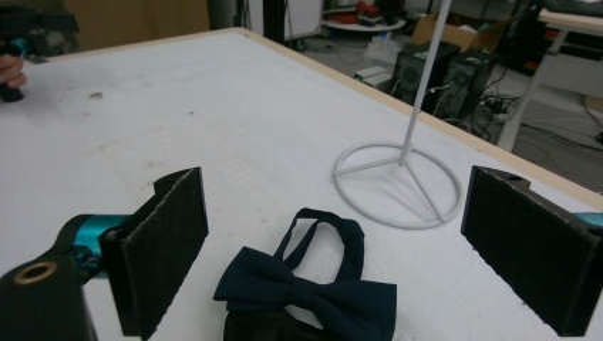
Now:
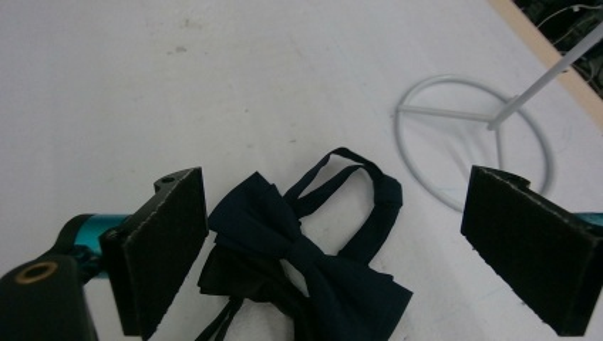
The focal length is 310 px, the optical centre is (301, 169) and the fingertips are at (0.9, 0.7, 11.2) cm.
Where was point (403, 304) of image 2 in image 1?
[393, 297]
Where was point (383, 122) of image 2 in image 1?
[327, 187]
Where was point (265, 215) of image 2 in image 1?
[262, 274]
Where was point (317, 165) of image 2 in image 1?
[289, 230]
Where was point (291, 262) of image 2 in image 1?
[296, 303]
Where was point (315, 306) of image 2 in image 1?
[330, 330]
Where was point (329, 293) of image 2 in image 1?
[336, 311]
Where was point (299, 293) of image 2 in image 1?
[311, 327]
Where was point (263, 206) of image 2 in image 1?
[259, 268]
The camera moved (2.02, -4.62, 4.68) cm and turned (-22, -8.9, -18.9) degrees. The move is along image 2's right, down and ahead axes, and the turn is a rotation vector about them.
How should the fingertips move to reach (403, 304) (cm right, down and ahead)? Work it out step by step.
Match in image 1: (393, 297)
Lens distortion: small
With the camera's turn undone = (393, 297) rotated by (22, 8.9, 18.9) degrees = (410, 205)
Parallax in y = 205 - 304 = -99 px
Pixels from centre = 205 - 169 = 36 px
Depth = (focal length * move down - pixels from centre * move ahead) / parallax = (310 * (-4.62) - 36 * 4.68) / (-99) = (-1432.2 - 168.48) / (-99) = -1600.68 / (-99) = 16.2 cm
Right of the camera = (x - centre x) * depth / focal length = (403 - 301) * 16.2 / 310 = 5.3 cm
Down from the camera = (y - centre y) * depth / focal length = (304 - 169) * 16.2 / 310 = 7.1 cm
From the fingertips = (right, down, depth) - fingertips = (5.3, 7.1, 16.2) - (0.9, 0.7, 11.2) = (4.4, 6.4, 5.0) cm
Between the fingers? no
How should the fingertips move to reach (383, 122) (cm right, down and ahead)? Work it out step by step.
Match in image 1: (327, 187)
Lens distortion: small
With the camera's turn undone = (327, 187) rotated by (22, 8.9, 18.9) degrees = (391, 82)
Parallax in y = 82 - 122 = -40 px
Pixels from centre = 82 - 169 = -87 px
Depth = (focal length * move down - pixels from centre * move ahead) / parallax = (310 * (-4.62) - (-87) * 4.68) / (-40) = (-1432.2 - (-407.16)) / (-40) = -1025.04 / (-40) = 25.6 cm
Right of the camera = (x - centre x) * depth / focal length = (383 - 301) * 25.6 / 310 = 6.8 cm
Down from the camera = (y - centre y) * depth / focal length = (122 - 169) * 25.6 / 310 = -3.9 cm
From the fingertips = (right, down, depth) - fingertips = (6.8, -3.9, 25.6) - (0.9, 0.7, 11.2) = (5.9, -4.6, 14.4) cm
Between the fingers? no
